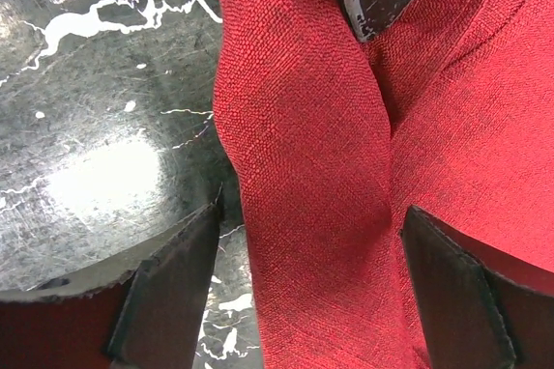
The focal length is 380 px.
1. Tell me the sideways distance I'd have to cover to line up with the cloth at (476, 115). A rough figure will do.
right 0.07m
2. What's the approach distance from the fingertips to the cloth? A rough figure will do.
0.04m
